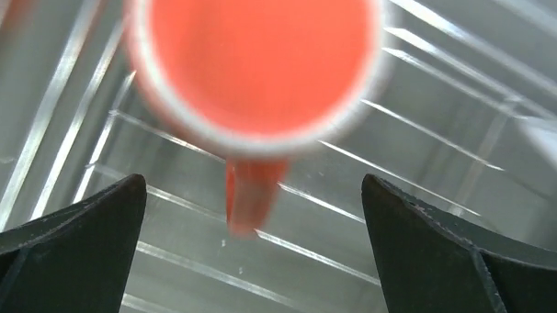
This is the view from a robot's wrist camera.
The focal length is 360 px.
1. What distance is the orange mug at <259, 15> from the camera at (mm)? Just the number.
79
2. Relative to my fingertips, how far to the side is the orange mug at <259, 15> (mm)?
3 to the right
